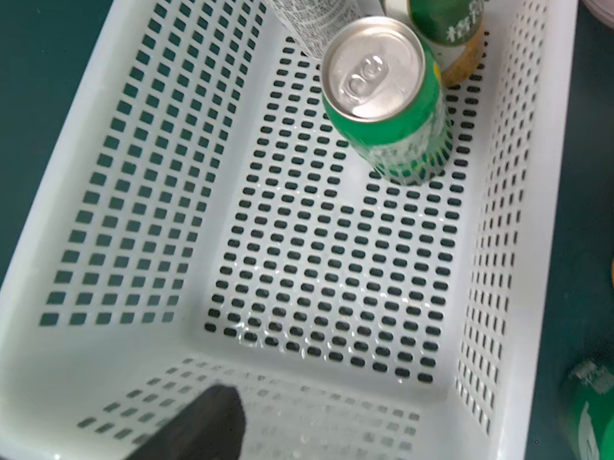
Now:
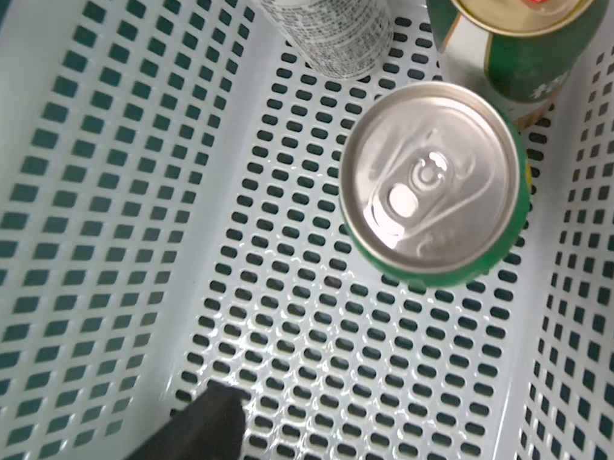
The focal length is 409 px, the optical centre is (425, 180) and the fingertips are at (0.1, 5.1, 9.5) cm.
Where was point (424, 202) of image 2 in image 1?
[371, 84]
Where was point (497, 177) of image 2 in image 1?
[412, 65]
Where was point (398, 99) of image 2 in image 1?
[352, 31]
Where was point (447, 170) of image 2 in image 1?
[382, 64]
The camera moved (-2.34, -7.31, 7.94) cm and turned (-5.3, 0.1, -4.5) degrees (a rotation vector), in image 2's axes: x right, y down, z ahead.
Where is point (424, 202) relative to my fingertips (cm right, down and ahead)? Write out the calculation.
Match in image 1: (371, 84)
Lens distortion: small
With the camera's turn undone = (371, 84) rotated by (5.3, -0.1, 4.5) degrees = (378, 39)
Disparity in y = 39 - 202 = -163 px
Pixels from centre = 39 - 180 = -141 px
Depth = (focal length · move down - pixels from centre · move ahead) / disparity = (409 · (-7.31) - (-141) · 7.94) / (-163) = (-2989.79 - (-1119.54)) / (-163) = -1870.25 / (-163) = 11.5 cm
Right of the camera = (x - centre x) · depth / focal length = (424 - 425) · 11.5 / 409 = 0.0 cm
Down from the camera = (y - centre y) · depth / focal length = (202 - 180) · 11.5 / 409 = 0.6 cm
Offset = (right, down, depth) - fingertips = (0.0, 0.6, 11.5) - (0.1, 5.1, 9.5) = (-0.1, -4.5, 2.0) cm
Would closing now pinch that exact spot? no
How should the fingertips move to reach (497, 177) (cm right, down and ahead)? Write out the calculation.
Match in image 1: (412, 65)
Lens distortion: small, but non-square pixels can throw off triangulation
Estimated depth ≈ 12.3 cm
Right of the camera = (x - centre x) · depth / focal length = (497 - 425) · 12.3 / 409 = 2.2 cm
Down from the camera = (y - centre y) · depth / focal length = (177 - 180) · 12.3 / 409 = -0.1 cm
Offset = (right, down, depth) - fingertips = (2.2, -0.1, 12.3) - (0.1, 5.1, 9.5) = (2.1, -5.2, 2.8) cm
Would closing now pinch that exact spot? no
